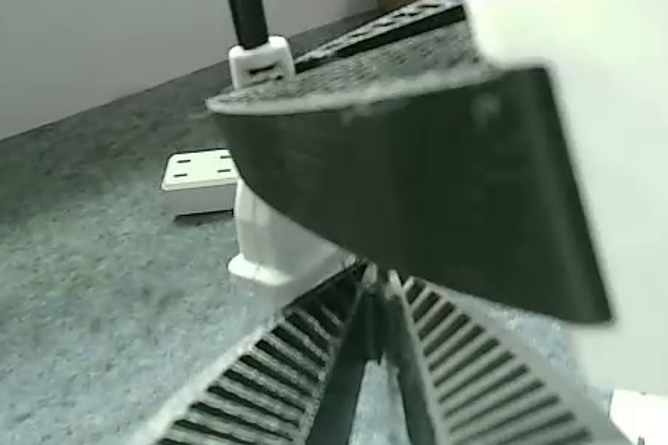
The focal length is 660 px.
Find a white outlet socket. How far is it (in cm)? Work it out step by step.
Pixel: (198, 184)
Edge pixels: (196, 151), (202, 211)
Size in pixels = √((202 - 196)² + (211 - 151)²) = 60 px
Actual size ≈ 3.2 cm
Distance = focal length × actual size / size in pixels = 660 × 3.2 / 60 = 35.2 cm
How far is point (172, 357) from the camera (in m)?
0.270
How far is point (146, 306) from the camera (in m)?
0.295
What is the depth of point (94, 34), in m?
0.424
